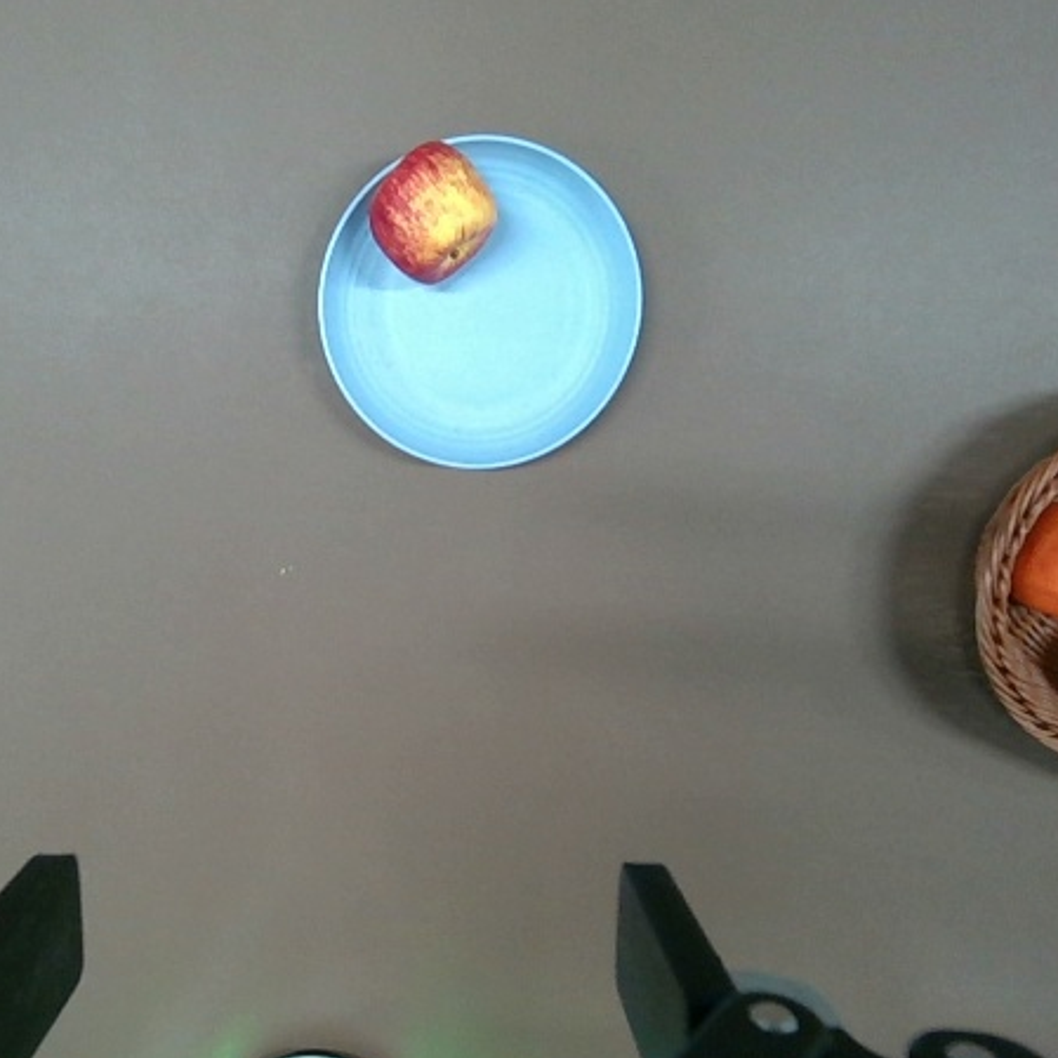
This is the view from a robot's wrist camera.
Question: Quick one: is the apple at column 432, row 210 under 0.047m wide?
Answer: No

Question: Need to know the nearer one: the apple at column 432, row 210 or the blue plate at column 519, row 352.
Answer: apple

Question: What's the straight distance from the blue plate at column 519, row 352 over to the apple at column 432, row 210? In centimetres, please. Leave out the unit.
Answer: 11.6

